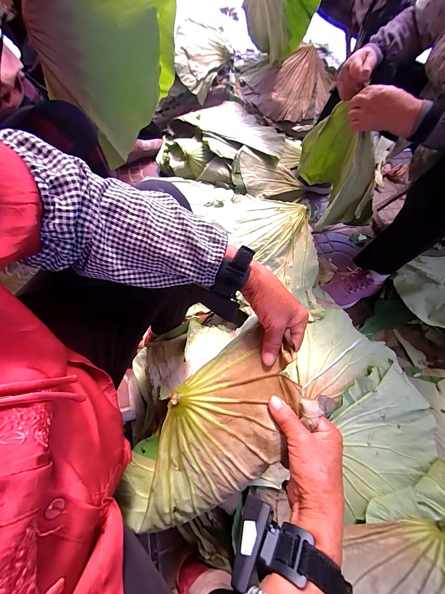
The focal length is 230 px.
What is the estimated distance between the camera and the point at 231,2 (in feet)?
5.256

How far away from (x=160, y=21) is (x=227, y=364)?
0.796 metres

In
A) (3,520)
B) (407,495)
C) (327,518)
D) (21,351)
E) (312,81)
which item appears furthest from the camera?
(312,81)

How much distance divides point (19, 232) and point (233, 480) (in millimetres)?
351

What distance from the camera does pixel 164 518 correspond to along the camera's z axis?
12.38 inches

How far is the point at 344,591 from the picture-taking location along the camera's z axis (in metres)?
0.186

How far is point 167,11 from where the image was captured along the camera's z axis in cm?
54.3

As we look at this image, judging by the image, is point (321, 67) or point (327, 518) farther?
point (321, 67)

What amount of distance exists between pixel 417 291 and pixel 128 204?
78.3cm

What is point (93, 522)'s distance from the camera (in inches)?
8.04

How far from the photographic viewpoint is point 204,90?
1030 mm

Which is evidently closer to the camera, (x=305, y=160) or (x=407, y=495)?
(x=407, y=495)

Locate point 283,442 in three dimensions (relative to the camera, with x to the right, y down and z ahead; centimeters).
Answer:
(7.3, 17.4, 28.1)

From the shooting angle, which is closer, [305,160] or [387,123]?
[387,123]

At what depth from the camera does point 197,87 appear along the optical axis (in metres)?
1.019

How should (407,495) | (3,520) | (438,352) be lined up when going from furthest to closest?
(438,352) > (407,495) > (3,520)

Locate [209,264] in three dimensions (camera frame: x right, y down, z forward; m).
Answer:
(-0.015, -0.038, 0.274)

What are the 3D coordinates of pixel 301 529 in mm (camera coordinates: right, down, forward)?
(71, 209, 211)

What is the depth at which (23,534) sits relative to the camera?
13.6 cm

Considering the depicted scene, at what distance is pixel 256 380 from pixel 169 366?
35.9cm

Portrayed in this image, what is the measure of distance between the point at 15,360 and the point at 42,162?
178 millimetres

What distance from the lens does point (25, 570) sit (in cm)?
13.9

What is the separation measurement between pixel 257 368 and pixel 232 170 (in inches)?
32.43
